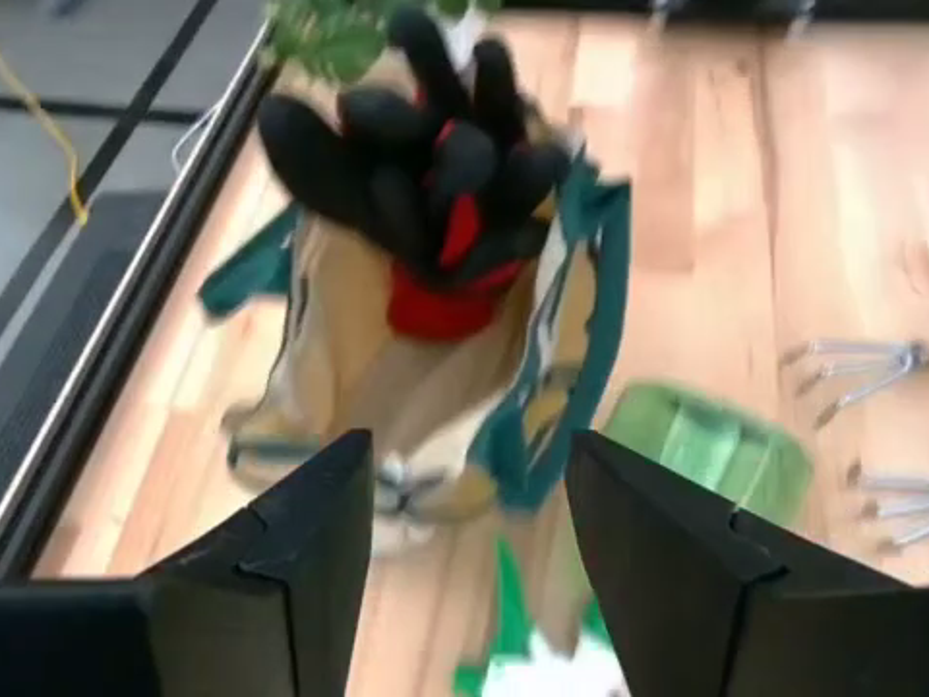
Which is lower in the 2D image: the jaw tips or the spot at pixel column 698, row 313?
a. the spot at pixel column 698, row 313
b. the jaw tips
b. the jaw tips
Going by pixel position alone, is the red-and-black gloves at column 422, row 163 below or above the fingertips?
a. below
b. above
b. above
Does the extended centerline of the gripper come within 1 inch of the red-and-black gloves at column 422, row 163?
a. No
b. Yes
a. No
